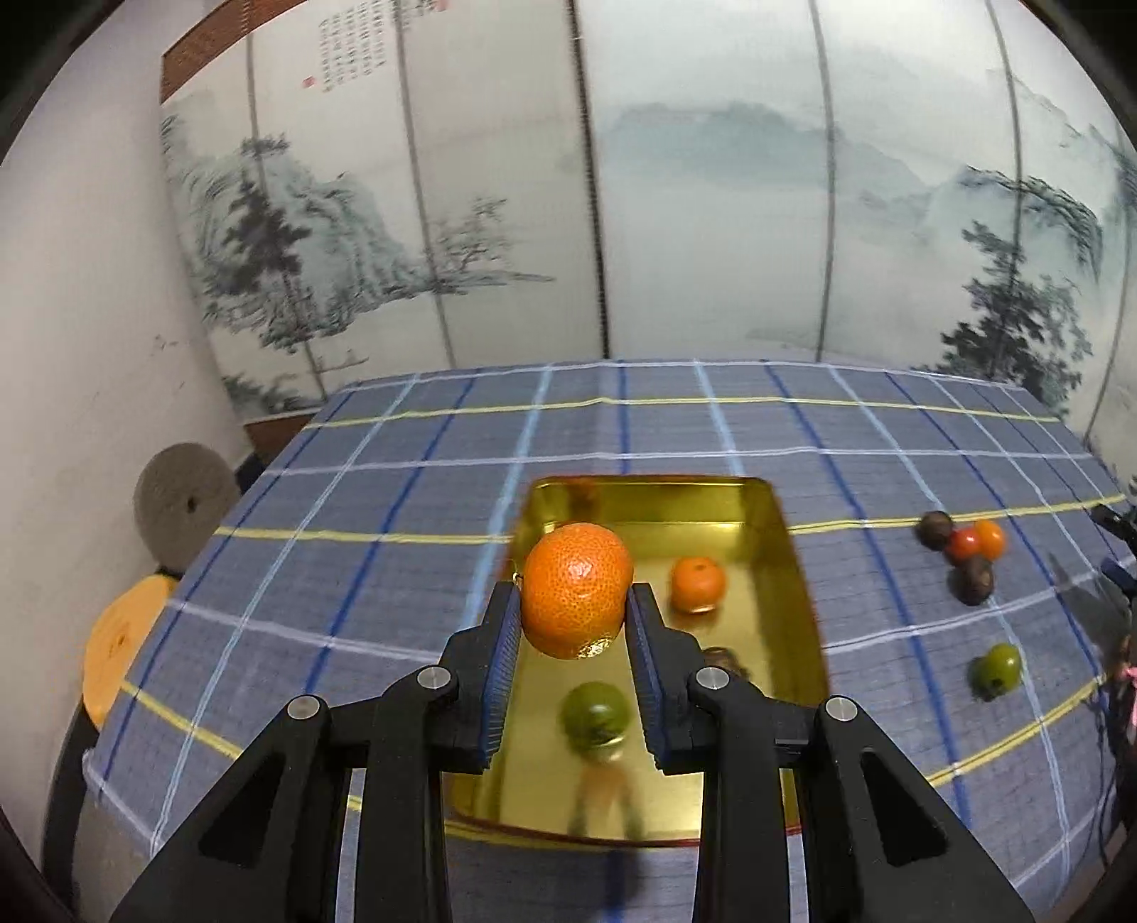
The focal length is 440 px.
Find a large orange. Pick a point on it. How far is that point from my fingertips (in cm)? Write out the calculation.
Where the fingertips would meet: at (569, 593), depth ≈ 13.1 cm
Large orange: at (576, 590), depth ≈ 11.0 cm
Forward = object depth - fingertip depth = 11.0 - 13.1 = -2.1 cm
Right of the fingertips ≈ 0.2 cm
Down from the fingertips ≈ -0.6 cm
Straight-line distance = √(forward² + right² + down²) = √((-2.1)² + 0.2² + (-0.6)²) = 2.2 cm
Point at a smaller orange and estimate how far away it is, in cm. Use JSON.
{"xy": [699, 584], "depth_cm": 25.6}
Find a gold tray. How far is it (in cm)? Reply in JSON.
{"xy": [795, 569], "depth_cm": 23.2}
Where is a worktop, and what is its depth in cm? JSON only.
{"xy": [399, 498], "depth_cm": 39.8}
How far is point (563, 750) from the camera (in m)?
0.206
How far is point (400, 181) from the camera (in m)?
0.875
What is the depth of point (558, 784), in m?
0.190
